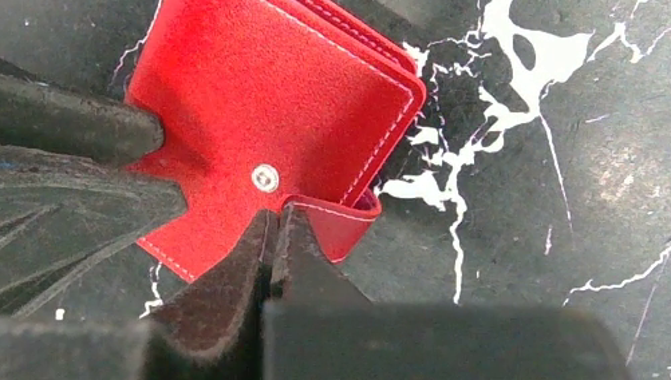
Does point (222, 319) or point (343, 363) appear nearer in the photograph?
point (343, 363)

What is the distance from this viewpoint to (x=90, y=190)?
141 millimetres

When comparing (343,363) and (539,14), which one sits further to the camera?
(539,14)

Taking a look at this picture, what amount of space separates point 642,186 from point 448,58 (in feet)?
0.20

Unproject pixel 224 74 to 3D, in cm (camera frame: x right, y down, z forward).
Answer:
(-3.1, -3.2, 15.7)

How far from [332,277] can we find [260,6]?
0.08 metres

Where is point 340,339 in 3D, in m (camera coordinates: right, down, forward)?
(0.000, 0.008, 0.033)

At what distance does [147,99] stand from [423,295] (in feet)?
0.35

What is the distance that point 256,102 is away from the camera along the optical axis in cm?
15.8

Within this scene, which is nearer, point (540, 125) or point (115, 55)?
point (540, 125)

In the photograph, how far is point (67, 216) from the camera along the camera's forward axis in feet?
0.47

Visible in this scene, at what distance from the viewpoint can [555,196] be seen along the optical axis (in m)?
0.16

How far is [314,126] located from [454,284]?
0.230 feet

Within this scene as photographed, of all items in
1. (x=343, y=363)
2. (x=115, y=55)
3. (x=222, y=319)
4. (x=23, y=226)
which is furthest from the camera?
(x=115, y=55)

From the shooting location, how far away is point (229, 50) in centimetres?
15.2

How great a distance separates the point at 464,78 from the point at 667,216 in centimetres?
6.4

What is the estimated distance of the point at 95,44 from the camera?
18.8cm

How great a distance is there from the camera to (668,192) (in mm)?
154

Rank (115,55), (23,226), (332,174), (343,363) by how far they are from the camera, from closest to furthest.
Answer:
(343,363) → (23,226) → (332,174) → (115,55)

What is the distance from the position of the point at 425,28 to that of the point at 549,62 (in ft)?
0.11

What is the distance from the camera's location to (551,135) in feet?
0.51

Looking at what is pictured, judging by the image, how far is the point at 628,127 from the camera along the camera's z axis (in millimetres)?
150

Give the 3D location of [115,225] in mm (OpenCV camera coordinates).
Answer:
(-59, 9, 153)
